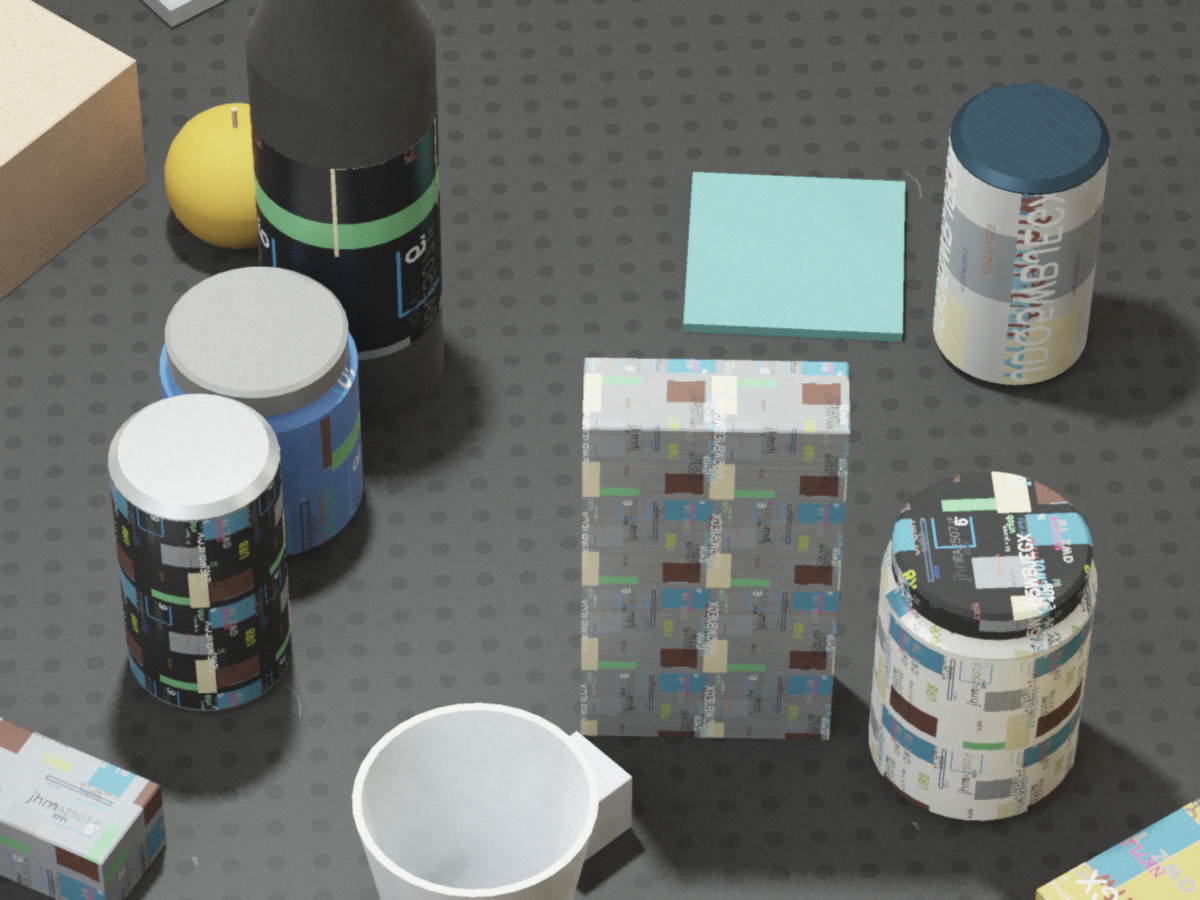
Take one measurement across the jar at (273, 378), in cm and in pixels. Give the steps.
Real size: about 11.3 cm
Edges: (198, 284), (362, 490)
Size in the image = sqrt((362 - 198)^2 + (490 - 284)^2) = 263 px
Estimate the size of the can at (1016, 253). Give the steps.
Real size: about 13.3 cm
Edges: (1002, 385), (1036, 84)
Size in the image = sqrt((1036 - 1002)^2 + (385 - 84)^2) = 303 px
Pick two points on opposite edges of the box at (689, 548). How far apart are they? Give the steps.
Real size: about 9.8 cm
Edges: (582, 546), (841, 551)
Size in the image = sqrt((841 - 582)^2 + (551 - 546)^2) = 259 px
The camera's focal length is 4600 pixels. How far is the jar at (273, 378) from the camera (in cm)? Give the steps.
Depth = focal length * real size / size in the image = 4600 * 11.3 / 263 = 197.6 cm
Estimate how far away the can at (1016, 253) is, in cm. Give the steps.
Depth = focal length * real size / size in the image = 4600 * 13.3 / 303 = 201.9 cm
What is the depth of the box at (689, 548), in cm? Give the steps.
Depth = focal length * real size / size in the image = 4600 * 9.8 / 259 = 174.1 cm
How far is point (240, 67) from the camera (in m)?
2.10
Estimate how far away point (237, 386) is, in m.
1.82
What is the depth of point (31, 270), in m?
2.00
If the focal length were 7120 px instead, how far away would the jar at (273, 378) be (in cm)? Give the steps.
Depth = focal length * real size / size in the image = 7120 * 11.3 / 263 = 305.9 cm
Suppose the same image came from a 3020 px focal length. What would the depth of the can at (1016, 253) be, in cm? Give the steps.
Depth = focal length * real size / size in the image = 3020 * 13.3 / 303 = 132.6 cm
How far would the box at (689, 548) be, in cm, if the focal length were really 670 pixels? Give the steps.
Depth = focal length * real size / size in the image = 670 * 9.8 / 259 = 25.4 cm
